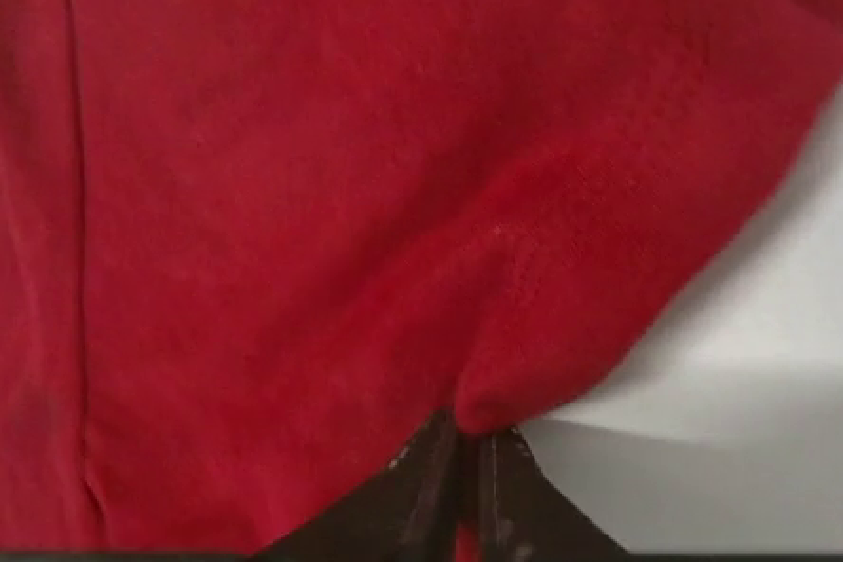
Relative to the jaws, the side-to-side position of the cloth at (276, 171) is 43 millimeters to the left.
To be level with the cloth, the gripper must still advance 49 millimeters.
